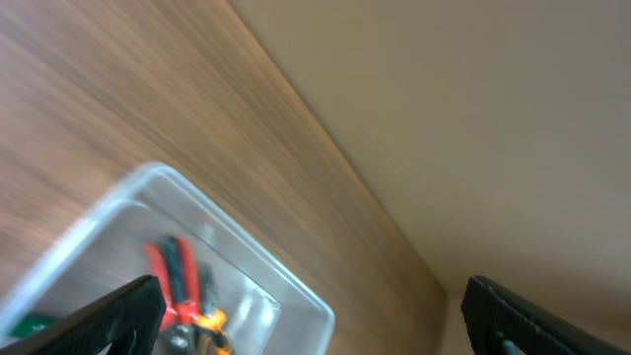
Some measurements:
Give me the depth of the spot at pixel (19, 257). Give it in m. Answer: It's 0.280 meters away.
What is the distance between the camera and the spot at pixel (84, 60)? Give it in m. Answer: Roughly 0.330 meters from the viewpoint.
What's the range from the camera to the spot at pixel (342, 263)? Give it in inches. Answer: About 23.9 inches.
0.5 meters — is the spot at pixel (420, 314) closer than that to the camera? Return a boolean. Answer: false
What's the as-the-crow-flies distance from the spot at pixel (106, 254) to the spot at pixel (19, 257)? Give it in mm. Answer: Somewhere around 67 millimeters.
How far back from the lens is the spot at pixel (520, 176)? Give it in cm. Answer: About 50.0 centimeters.
